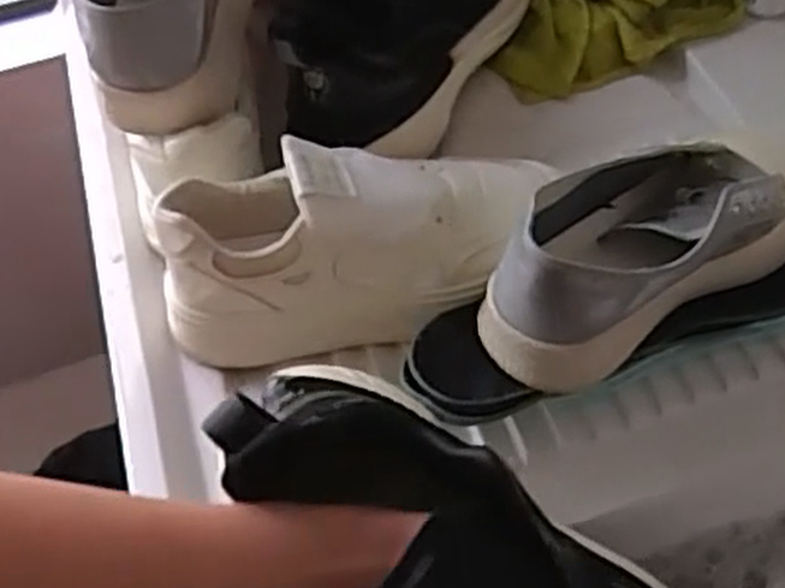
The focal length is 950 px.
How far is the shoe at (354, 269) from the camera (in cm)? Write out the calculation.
Edge pixels: (157, 240), (555, 172)
Real size across the line of sight ≈ 24.1 cm
Apparent size = √((555 - 157)² + (240 - 172)²) = 404 px
Depth = focal length · real size / apparent size = 950 · 24.1 / 404 = 56.7 cm
